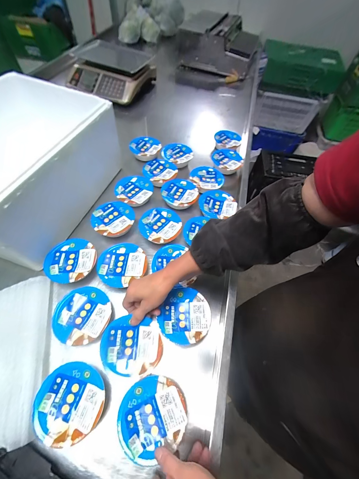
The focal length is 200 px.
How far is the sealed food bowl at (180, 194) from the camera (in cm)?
62.9
